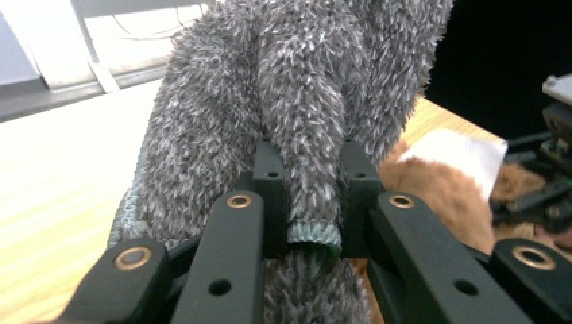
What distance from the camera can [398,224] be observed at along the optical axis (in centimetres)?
6.7

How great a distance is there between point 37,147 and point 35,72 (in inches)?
57.85

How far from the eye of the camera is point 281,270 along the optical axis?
0.08m

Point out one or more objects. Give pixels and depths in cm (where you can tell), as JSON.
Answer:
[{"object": "white fabric tag", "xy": [451, 158]}, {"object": "grey garment", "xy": [297, 101], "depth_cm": 9.3}]

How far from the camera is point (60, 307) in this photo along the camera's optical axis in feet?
0.74

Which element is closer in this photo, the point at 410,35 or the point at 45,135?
the point at 410,35

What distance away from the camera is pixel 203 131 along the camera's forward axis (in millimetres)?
108

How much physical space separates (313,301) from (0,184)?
0.37 metres

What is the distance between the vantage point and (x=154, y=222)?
10.3 cm

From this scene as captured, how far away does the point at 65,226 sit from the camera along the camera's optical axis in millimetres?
274

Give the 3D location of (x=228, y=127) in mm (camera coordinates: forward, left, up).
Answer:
(109, 21, 13)

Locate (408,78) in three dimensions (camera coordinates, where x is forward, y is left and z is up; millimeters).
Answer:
(108, -45, 31)

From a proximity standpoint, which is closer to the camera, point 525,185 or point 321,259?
point 321,259

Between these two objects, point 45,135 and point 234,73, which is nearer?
point 234,73

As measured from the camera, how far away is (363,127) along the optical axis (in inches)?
4.35

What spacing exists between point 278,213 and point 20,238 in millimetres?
302

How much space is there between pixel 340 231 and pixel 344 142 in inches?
1.26

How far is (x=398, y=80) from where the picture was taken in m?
0.11
